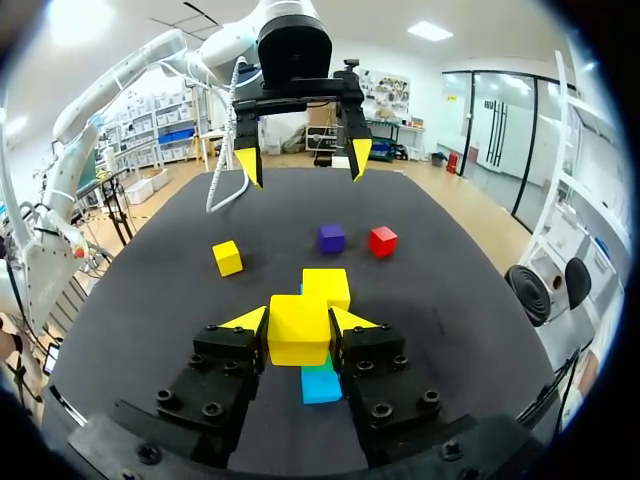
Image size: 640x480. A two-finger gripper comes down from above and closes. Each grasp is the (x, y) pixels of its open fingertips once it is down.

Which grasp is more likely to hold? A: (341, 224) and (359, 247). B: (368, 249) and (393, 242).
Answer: B

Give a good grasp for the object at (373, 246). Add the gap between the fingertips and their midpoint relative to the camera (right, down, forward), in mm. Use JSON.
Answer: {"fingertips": [[365, 238], [395, 255]], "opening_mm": 55, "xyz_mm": [109, 20, 300]}

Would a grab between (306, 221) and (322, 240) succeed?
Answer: No

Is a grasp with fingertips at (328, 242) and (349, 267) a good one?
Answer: No

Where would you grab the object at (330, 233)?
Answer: [[309, 240], [350, 242]]

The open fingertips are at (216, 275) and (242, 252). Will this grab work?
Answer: Yes

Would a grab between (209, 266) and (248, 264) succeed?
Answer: Yes

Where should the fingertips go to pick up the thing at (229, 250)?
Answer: [[210, 268], [246, 257]]

